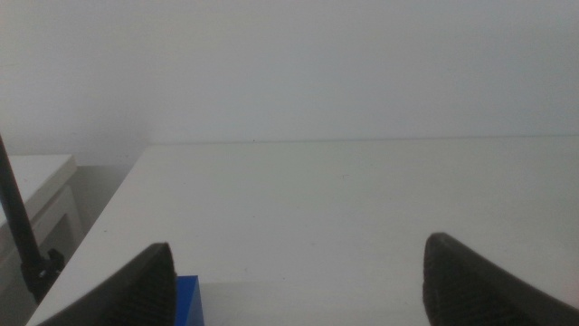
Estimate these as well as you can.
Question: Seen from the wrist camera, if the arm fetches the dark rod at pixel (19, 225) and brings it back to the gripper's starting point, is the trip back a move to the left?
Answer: no

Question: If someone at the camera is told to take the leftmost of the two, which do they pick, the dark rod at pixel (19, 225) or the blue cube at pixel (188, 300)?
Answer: the dark rod

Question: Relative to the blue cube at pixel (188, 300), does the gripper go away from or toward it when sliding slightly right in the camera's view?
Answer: away from

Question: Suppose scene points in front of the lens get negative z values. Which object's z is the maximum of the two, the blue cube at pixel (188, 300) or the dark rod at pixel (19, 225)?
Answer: the blue cube

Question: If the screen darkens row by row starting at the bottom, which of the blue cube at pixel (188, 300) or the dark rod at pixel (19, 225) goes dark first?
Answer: the blue cube

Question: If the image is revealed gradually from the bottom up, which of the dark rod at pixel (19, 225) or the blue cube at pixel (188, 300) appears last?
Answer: the dark rod

